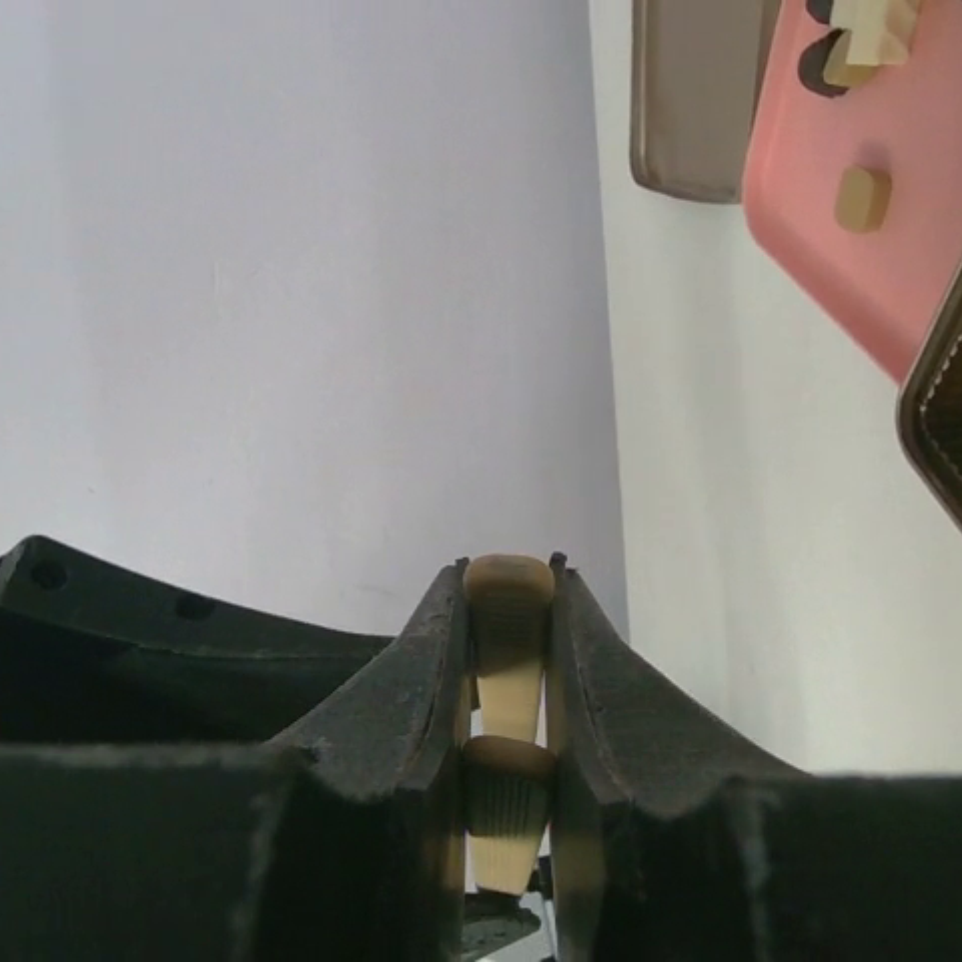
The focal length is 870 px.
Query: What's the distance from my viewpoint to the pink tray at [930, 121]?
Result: 345 mm
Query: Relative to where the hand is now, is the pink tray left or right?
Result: right
